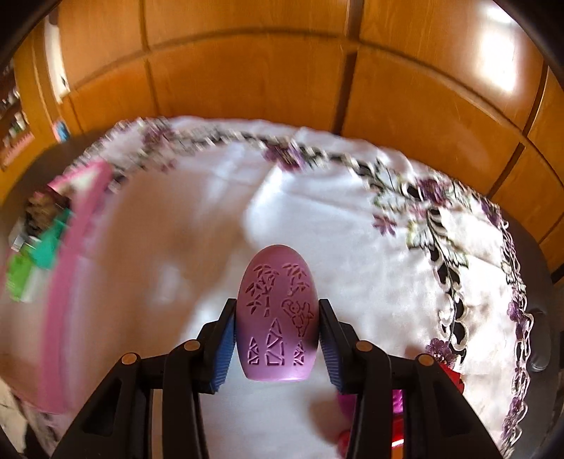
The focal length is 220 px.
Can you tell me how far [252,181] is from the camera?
0.719ft

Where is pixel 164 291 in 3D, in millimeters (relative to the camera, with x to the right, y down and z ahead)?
(-87, 35, 149)

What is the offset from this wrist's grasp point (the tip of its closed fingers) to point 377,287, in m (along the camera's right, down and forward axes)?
(0.082, -0.003, 0.035)

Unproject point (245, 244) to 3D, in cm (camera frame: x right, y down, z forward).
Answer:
(-2.6, -0.2, 17.7)

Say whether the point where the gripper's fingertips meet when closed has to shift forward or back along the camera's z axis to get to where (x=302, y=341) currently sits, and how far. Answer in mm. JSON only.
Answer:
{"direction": "back", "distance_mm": 33}

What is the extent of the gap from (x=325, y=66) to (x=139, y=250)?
0.350 metres

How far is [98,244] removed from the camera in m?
0.164

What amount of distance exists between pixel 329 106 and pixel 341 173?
0.525 feet

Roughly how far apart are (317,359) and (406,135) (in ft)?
1.213

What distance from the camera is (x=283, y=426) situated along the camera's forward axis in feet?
0.342

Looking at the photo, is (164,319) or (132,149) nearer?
(164,319)

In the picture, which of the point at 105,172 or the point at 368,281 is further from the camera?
the point at 105,172

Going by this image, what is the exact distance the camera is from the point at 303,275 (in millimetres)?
109

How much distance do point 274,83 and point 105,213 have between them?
0.315 meters

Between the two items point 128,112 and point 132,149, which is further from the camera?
point 128,112

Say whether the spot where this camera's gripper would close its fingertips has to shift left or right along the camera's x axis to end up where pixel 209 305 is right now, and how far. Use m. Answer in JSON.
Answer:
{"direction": "left", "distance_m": 0.050}

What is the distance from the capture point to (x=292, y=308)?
0.328 ft

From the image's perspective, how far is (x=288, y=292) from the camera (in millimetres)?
103

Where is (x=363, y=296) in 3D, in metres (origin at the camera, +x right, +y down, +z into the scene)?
(0.069, 0.039, 0.160)

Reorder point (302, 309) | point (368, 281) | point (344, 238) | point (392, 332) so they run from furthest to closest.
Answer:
point (344, 238)
point (368, 281)
point (392, 332)
point (302, 309)

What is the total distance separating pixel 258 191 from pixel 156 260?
0.382 ft

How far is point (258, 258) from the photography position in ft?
0.377

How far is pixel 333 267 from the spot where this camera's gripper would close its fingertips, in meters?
0.065

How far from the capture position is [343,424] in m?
0.104

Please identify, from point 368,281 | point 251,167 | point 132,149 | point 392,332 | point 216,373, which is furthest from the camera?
point 132,149

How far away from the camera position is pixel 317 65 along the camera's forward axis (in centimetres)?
24.3

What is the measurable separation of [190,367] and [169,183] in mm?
207
